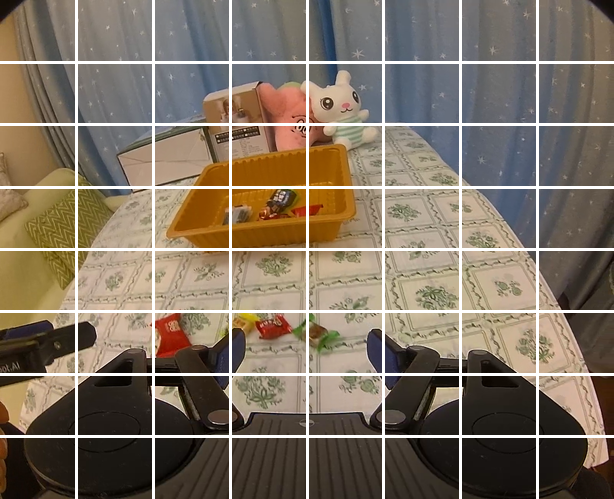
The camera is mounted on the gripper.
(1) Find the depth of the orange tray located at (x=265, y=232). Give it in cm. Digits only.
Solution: 38.0
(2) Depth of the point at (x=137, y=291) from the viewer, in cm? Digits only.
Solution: 39.3
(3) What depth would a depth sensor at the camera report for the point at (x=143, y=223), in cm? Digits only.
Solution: 53.1
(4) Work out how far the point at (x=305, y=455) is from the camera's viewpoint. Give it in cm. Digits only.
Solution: 4.6
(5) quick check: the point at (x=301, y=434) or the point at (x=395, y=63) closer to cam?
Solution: point at (x=301, y=434)
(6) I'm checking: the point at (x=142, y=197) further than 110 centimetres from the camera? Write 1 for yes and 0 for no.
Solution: 0
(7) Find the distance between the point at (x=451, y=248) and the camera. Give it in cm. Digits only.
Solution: 35.4
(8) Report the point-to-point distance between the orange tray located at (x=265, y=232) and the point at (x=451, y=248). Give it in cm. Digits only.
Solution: 25.3
